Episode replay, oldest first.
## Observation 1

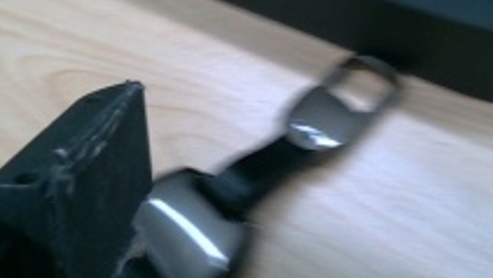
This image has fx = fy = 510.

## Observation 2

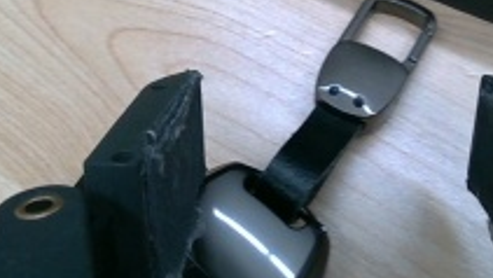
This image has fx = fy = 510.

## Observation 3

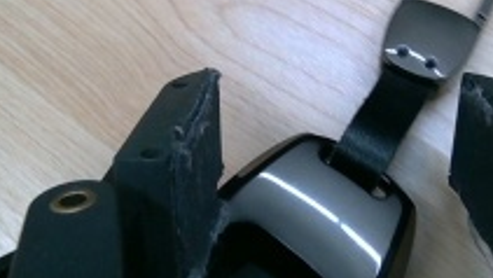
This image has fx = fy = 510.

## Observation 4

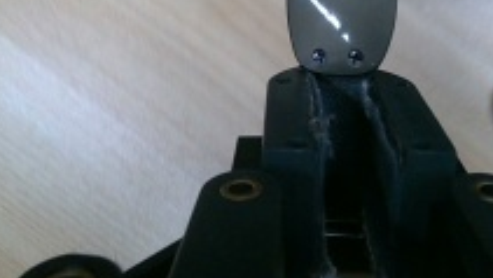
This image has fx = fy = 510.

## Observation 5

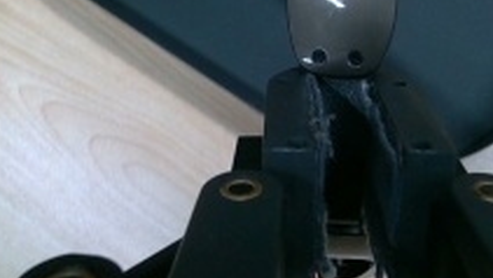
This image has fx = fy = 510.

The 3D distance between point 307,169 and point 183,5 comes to 19.3 cm.
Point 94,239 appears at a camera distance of 25.0 cm.
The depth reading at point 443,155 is 7.5 cm.
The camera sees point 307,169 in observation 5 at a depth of 7.8 cm.
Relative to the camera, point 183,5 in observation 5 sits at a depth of 25.3 cm.
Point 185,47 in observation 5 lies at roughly 25.1 cm from the camera.
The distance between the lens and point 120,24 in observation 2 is 14.9 cm.
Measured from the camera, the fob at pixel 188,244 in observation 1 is 12.6 cm away.
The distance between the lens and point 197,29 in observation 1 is 18.2 cm.
